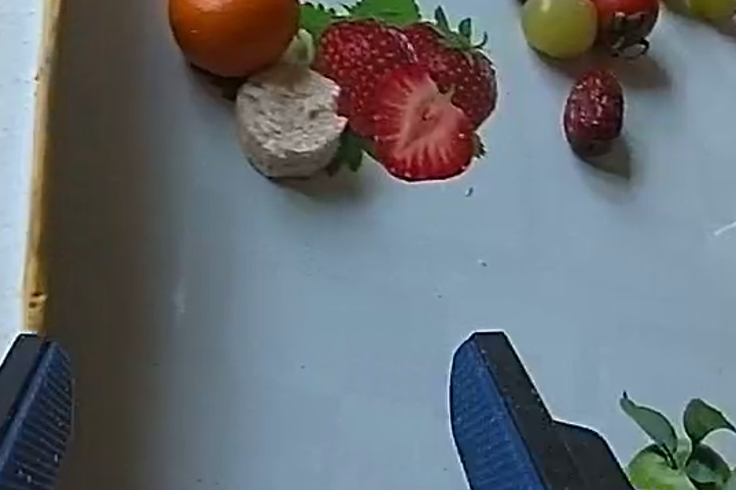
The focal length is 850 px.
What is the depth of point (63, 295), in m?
0.20
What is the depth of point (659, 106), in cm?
27.9
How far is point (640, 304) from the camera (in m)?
0.24
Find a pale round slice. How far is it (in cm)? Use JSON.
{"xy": [289, 109], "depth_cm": 22.3}
